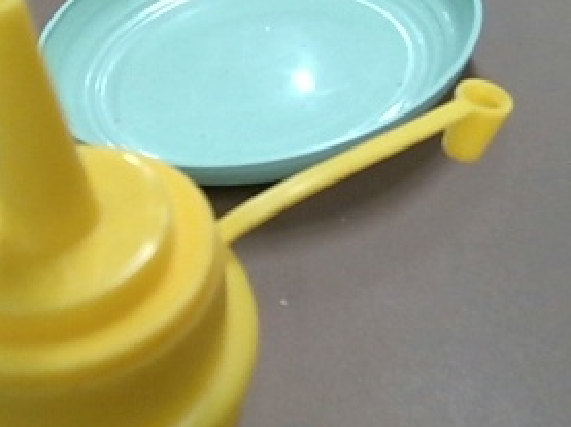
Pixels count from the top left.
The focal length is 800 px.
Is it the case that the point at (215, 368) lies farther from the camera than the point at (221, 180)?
no
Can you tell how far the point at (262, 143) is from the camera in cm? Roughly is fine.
around 32 cm
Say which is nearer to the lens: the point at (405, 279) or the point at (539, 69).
the point at (405, 279)
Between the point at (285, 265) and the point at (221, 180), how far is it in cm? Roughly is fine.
around 4 cm
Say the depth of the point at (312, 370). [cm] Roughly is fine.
around 25 cm
